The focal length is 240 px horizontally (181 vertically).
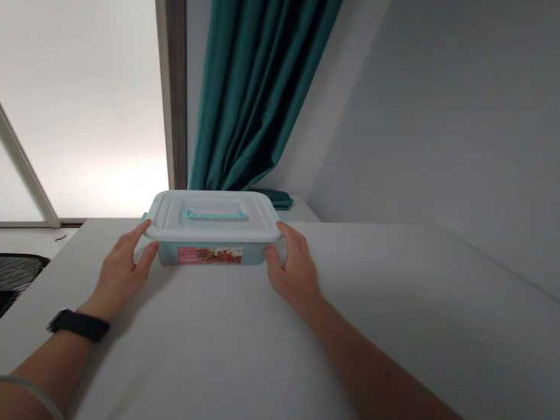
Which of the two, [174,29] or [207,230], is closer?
[207,230]

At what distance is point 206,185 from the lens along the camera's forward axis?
39.94 inches

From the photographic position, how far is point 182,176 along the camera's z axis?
42.81 inches

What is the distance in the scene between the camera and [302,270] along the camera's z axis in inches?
15.56

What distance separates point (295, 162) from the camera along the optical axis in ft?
4.12

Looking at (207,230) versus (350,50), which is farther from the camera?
(350,50)

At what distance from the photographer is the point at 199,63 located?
0.74m

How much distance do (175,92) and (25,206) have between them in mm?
1234

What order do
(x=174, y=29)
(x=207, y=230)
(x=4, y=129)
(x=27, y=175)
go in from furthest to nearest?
(x=27, y=175)
(x=4, y=129)
(x=174, y=29)
(x=207, y=230)

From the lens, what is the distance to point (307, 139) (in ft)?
3.89

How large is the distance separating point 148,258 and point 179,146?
0.82 m

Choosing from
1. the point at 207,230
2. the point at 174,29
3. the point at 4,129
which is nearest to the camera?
the point at 207,230

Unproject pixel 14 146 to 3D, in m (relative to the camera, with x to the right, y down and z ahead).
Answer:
(-1.207, -0.377, 0.783)

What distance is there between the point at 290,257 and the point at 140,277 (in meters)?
0.23

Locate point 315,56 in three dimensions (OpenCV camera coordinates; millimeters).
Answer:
(109, -624, 722)

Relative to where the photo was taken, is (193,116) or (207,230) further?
(193,116)

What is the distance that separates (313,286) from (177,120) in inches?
36.34

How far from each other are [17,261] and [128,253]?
0.54 meters

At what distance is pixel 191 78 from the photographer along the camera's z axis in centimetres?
77.5

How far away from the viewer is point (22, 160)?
0.84 metres

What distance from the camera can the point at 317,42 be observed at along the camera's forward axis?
698 mm

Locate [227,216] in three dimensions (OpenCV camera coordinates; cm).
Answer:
(-9.1, 1.5, 40.9)

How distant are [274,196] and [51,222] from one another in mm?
1407
